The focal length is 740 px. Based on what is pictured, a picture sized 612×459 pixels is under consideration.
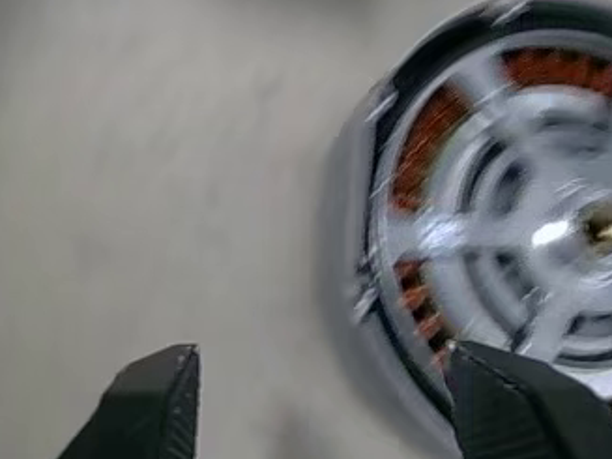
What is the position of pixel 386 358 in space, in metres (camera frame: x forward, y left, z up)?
(0.138, -0.015, -0.024)

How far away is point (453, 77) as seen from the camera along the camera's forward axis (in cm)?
14.8

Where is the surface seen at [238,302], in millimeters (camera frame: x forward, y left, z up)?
(141, 13, -14)

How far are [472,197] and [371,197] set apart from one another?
0.020 m

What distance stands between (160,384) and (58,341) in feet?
0.182

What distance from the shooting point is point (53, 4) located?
0.147m

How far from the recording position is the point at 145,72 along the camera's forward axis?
0.149 meters

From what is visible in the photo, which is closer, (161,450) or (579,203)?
(161,450)

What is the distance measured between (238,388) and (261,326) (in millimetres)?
13

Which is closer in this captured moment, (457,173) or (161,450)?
(161,450)

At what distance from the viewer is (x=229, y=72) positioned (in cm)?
15.3

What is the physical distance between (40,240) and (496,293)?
3.37 inches

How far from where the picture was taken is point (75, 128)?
14.2 cm

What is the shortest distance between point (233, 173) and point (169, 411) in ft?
0.252

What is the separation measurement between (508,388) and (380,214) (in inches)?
2.34

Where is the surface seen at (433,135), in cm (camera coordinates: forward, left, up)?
(14.5, -2.4, 1.8)

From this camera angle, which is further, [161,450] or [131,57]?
[131,57]

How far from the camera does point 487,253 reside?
14.2cm

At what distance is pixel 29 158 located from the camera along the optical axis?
0.451ft

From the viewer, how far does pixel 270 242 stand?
0.147 meters

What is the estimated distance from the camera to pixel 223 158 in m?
0.148
